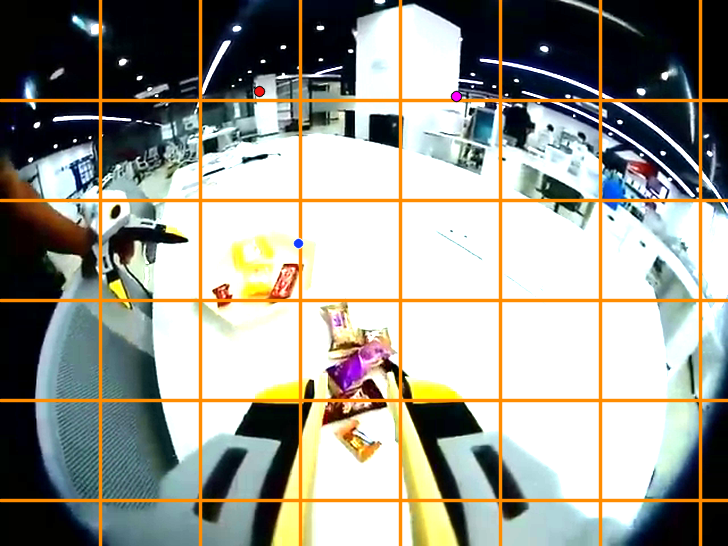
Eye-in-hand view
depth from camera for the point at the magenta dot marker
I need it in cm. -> 252.0 centimetres
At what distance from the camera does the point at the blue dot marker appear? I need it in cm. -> 41.0 centimetres
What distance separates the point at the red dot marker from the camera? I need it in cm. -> 445.0 centimetres
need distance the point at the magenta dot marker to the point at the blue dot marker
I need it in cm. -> 361.9 centimetres
